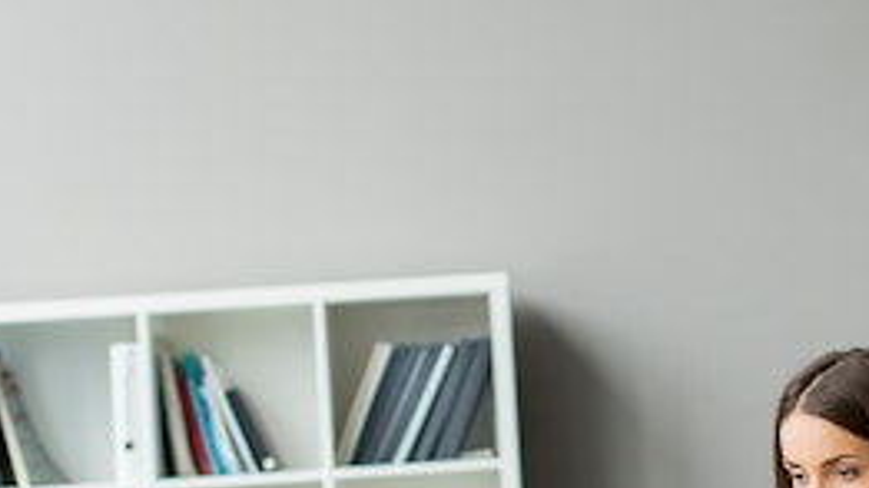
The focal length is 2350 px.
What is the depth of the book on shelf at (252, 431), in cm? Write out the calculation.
Opposite edges: (223, 387), (268, 472)
True span ≈ 19.4 cm
Apparent span = √((268 − 223)² + (472 − 387)²) = 96 px
Depth = focal length × true span / apparent span = 2350 × 19.4 / 96 = 474.9 cm
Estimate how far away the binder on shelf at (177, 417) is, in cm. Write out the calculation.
Opposite edges: (158, 344), (185, 477)
True span ≈ 27.1 cm
Apparent span = √((185 − 158)² + (477 − 344)²) = 136 px
Depth = focal length × true span / apparent span = 2350 × 27.1 / 136 = 468.3 cm
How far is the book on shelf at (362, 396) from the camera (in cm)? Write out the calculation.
Opposite edges: (385, 341), (340, 464)
True span ≈ 26.1 cm
Apparent span = √((385 − 340)² + (464 − 341)²) = 131 px
Depth = focal length × true span / apparent span = 2350 × 26.1 / 131 = 468.2 cm
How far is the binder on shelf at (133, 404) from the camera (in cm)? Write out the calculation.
Opposite edges: (131, 341), (137, 483)
True span ≈ 27.9 cm
Apparent span = √((137 − 131)² + (483 − 341)²) = 142 px
Depth = focal length × true span / apparent span = 2350 × 27.9 / 142 = 461.7 cm
